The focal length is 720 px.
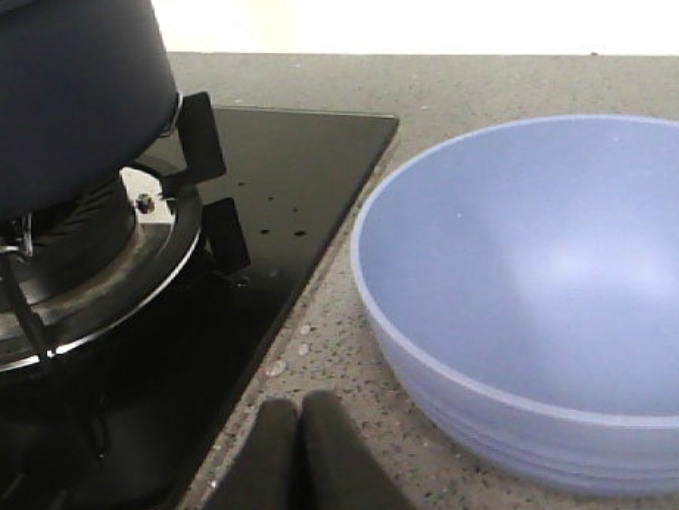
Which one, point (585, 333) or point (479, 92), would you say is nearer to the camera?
point (585, 333)

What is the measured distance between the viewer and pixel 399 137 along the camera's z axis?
17.06 inches

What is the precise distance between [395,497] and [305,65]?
483mm

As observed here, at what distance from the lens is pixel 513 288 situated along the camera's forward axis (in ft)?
0.981

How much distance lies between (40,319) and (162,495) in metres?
0.102

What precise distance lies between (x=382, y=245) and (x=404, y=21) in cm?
31.3

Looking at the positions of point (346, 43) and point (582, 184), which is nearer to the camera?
point (582, 184)

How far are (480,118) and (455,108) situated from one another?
2.1 centimetres

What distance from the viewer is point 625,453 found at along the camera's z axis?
0.177m

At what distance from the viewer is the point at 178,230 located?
1.181 feet

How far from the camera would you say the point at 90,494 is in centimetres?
24.9

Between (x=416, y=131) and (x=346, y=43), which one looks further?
(x=346, y=43)

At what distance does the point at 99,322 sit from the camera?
0.313 metres

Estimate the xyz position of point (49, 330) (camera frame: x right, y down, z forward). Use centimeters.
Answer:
(-12.6, 3.3, 30.8)

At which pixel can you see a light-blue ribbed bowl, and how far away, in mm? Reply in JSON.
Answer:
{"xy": [579, 298], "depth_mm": 291}

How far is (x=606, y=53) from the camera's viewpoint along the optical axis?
1.609ft

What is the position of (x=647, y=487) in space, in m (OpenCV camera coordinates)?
(0.079, 0.060, 0.192)

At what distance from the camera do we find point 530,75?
1.554ft
